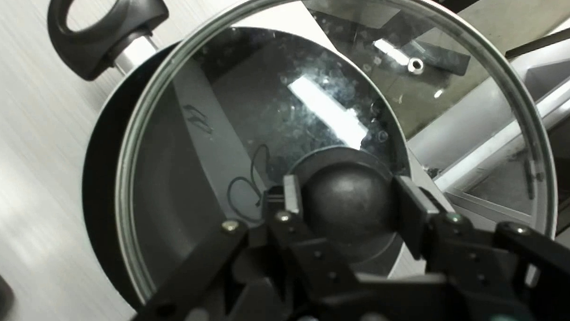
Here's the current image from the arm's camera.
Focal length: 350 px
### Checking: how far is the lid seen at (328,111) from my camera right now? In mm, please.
206 millimeters

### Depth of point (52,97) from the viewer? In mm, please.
343 millimeters

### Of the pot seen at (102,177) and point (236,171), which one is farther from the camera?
the pot seen at (102,177)

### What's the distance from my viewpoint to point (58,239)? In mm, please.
358 millimeters

